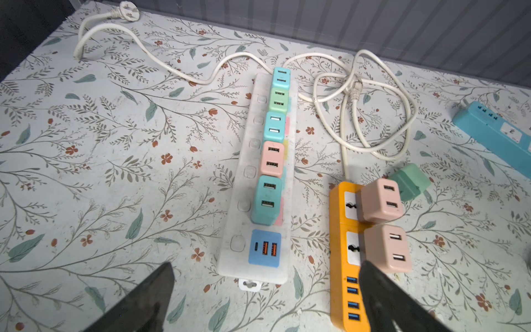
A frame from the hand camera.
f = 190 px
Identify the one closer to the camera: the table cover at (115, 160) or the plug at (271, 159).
plug
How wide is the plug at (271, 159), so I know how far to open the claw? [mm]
25
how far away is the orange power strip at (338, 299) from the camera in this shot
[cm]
20.5
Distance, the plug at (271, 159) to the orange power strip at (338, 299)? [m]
0.162
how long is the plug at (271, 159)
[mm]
39
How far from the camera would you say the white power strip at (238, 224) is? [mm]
216
